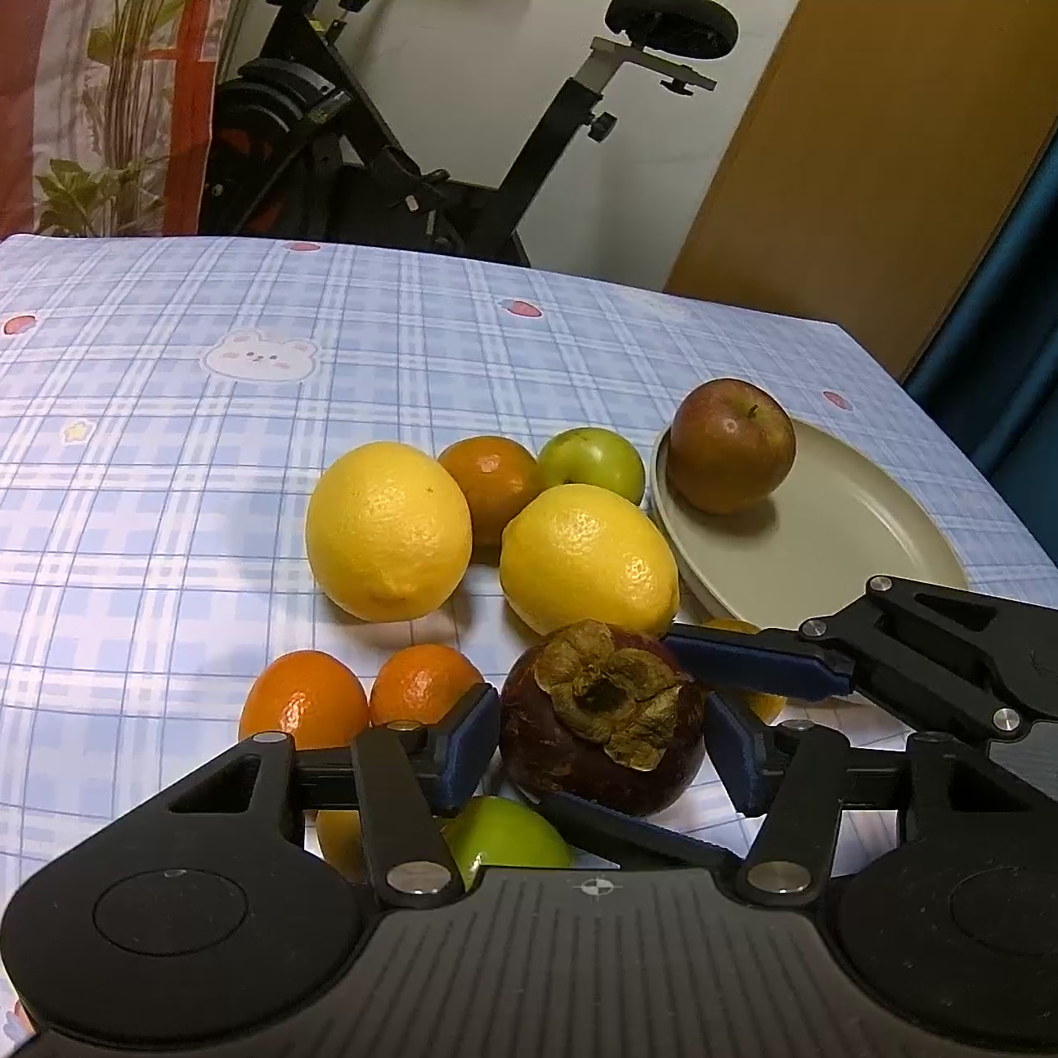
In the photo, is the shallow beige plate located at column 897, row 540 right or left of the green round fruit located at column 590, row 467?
right

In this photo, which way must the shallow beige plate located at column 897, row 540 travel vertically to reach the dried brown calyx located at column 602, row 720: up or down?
down

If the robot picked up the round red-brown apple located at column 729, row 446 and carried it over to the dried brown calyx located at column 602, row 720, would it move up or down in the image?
down

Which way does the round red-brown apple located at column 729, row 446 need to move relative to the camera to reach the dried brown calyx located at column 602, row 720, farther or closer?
closer

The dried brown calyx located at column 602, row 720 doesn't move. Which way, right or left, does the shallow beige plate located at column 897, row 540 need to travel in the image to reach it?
left

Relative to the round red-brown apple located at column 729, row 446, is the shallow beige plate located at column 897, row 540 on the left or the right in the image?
right

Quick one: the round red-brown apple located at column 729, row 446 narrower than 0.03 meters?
no

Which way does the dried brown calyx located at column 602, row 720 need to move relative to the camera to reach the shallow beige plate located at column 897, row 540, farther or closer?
farther

